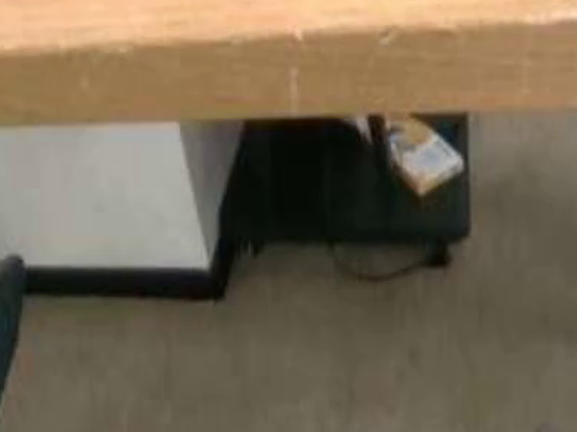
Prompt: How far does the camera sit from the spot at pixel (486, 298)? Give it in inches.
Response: 47.6 inches

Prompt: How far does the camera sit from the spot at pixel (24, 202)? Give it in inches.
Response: 50.2 inches

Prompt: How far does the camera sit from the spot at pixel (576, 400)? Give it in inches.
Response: 42.1 inches

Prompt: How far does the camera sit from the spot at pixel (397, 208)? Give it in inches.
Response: 51.1 inches

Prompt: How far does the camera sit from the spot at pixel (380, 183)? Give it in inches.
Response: 52.8 inches

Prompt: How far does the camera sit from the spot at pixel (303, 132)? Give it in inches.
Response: 57.3 inches

